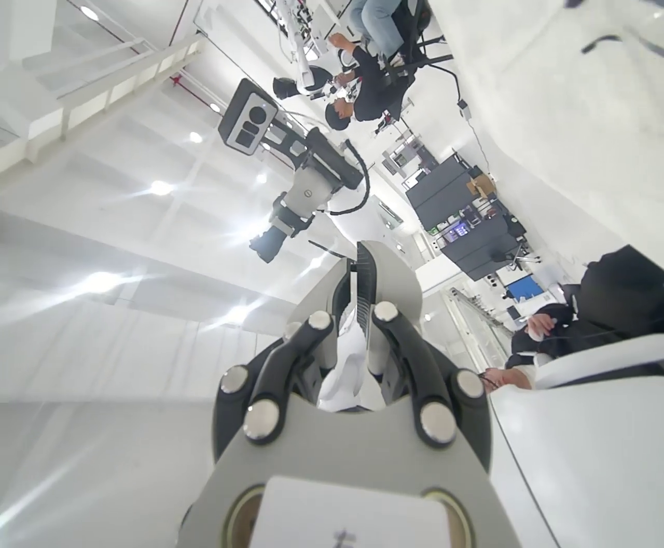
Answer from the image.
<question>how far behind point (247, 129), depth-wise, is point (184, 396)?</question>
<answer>I'd say 11.1 feet.</answer>
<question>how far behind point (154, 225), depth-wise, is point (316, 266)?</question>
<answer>I'd say 4.7 feet.</answer>
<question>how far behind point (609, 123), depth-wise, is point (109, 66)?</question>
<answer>I'd say 13.8 feet.</answer>
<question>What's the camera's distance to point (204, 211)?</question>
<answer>It's about 15.3 feet away.</answer>
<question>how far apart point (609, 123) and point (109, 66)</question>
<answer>It's about 23.8 feet.</answer>
